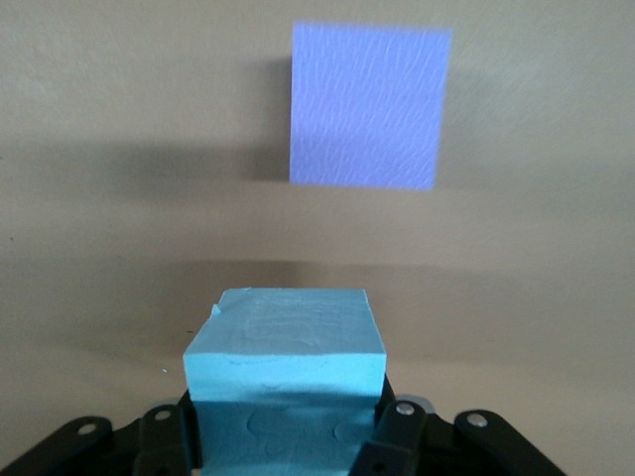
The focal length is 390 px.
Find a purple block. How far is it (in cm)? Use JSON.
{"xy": [372, 106], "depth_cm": 14.1}
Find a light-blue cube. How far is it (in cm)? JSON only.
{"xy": [284, 373], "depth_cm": 12.0}
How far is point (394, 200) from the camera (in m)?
0.216
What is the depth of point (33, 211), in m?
0.216
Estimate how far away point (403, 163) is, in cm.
14.8
